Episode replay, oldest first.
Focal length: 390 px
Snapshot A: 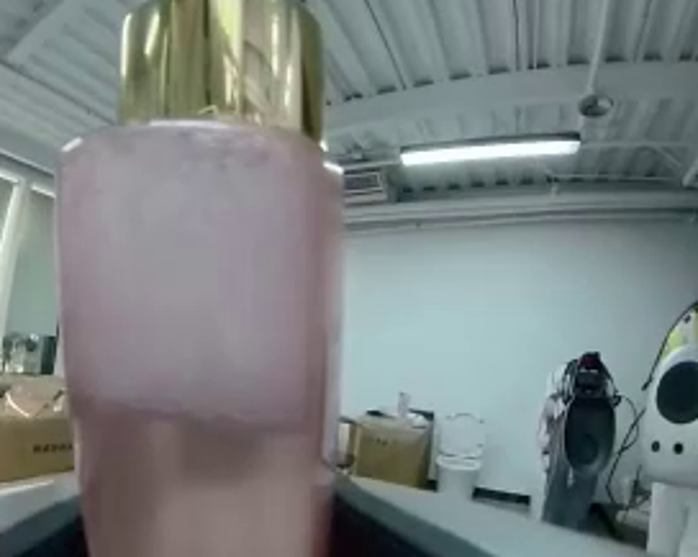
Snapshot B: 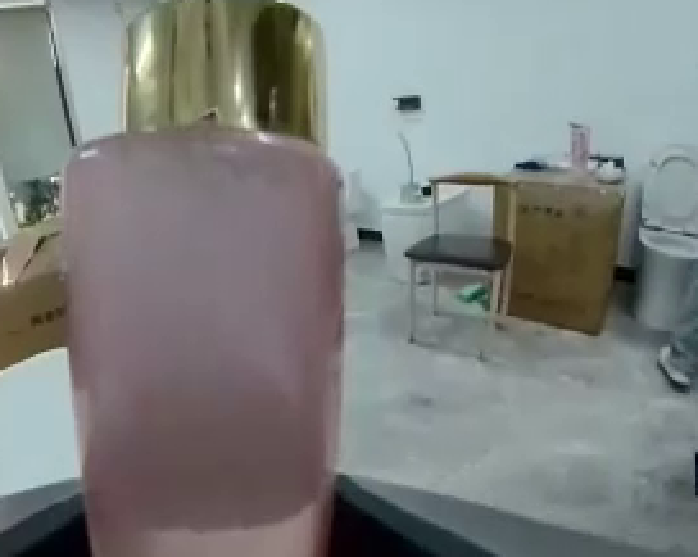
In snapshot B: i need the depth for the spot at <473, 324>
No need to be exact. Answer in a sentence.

The depth is 192 centimeters.

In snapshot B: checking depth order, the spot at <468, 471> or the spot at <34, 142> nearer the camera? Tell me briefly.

The spot at <468, 471>.

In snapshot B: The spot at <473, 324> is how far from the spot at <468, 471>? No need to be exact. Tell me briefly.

Estimated: 90 centimeters.

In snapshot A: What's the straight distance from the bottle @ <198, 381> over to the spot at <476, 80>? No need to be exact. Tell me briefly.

Somewhere around 282 centimeters.

